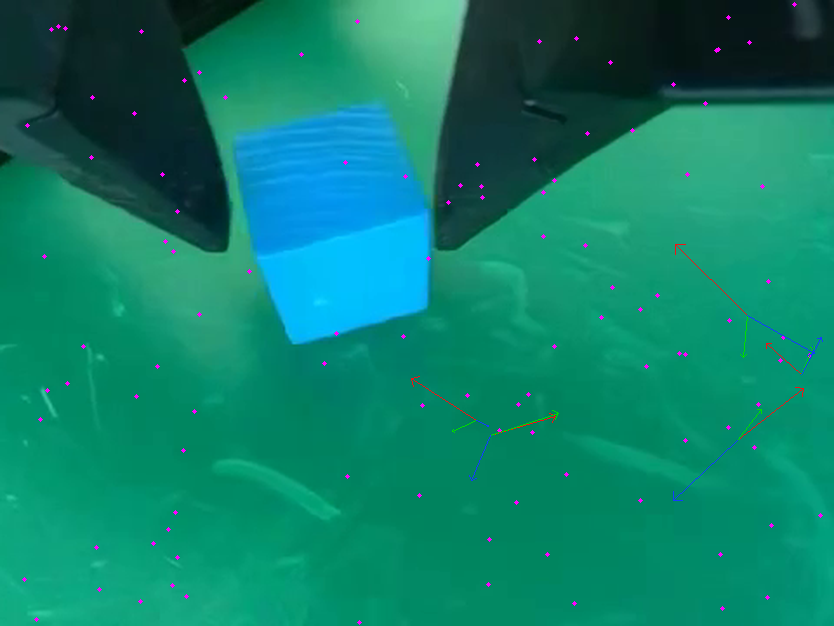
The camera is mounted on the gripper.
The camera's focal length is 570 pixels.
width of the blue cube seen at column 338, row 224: 3.2cm
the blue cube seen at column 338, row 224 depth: 9.9cm
